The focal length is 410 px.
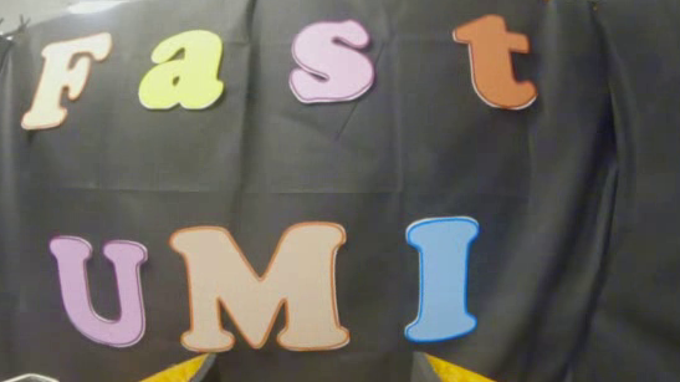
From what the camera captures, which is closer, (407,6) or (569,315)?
(569,315)

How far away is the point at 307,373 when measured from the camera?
79.5 cm

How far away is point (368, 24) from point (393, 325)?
31.70 inches

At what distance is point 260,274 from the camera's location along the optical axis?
0.818m

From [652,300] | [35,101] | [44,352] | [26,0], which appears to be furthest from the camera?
[26,0]

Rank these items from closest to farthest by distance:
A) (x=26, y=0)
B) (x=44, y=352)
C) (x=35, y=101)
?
(x=44, y=352), (x=35, y=101), (x=26, y=0)

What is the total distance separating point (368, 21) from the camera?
91.6cm

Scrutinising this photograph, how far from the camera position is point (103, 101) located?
852 millimetres

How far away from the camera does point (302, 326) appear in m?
0.805

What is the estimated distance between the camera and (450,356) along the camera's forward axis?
811 mm

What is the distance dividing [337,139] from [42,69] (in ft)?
2.917

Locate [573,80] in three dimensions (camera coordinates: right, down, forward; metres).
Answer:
(0.612, -0.324, 0.877)

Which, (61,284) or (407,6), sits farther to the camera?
(407,6)

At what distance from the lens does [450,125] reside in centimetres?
87.4

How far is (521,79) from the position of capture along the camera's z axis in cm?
89.6

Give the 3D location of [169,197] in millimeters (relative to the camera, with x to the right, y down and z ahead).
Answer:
(-377, 16, 829)

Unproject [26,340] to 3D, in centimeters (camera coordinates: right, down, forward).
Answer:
(-82.4, 45.3, 74.5)

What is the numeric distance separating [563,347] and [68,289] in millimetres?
1223

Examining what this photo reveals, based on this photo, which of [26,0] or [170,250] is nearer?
[170,250]

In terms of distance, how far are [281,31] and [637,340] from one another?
3.892 ft

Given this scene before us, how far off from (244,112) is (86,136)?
0.413m

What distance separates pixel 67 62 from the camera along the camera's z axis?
0.873m

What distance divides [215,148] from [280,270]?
13.14 inches
